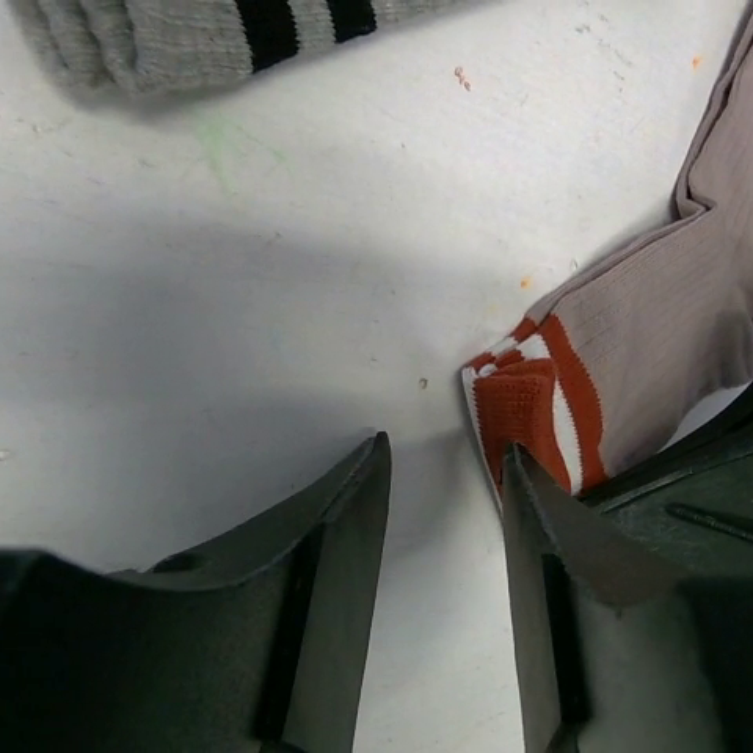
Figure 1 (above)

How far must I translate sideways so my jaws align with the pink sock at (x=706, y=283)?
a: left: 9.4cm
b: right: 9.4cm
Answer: b
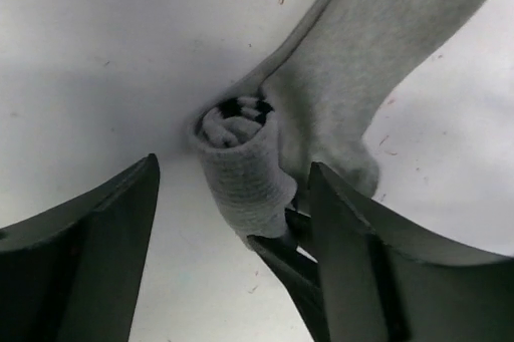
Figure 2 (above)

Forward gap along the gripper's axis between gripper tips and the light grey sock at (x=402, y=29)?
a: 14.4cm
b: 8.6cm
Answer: b
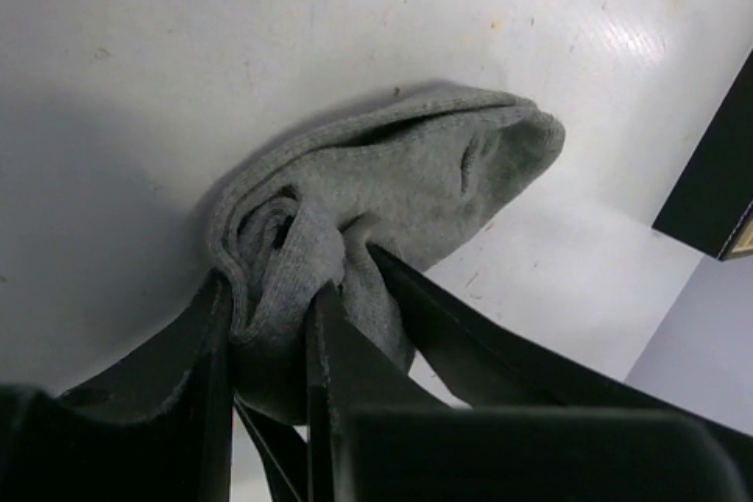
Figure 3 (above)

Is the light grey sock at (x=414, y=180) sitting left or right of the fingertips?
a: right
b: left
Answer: a
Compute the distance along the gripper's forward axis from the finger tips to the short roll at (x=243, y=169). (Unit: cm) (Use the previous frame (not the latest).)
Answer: 0.6cm.
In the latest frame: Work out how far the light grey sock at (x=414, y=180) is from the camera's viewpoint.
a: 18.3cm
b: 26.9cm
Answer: a
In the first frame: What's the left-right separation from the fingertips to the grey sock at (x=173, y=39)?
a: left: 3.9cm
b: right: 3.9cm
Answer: a
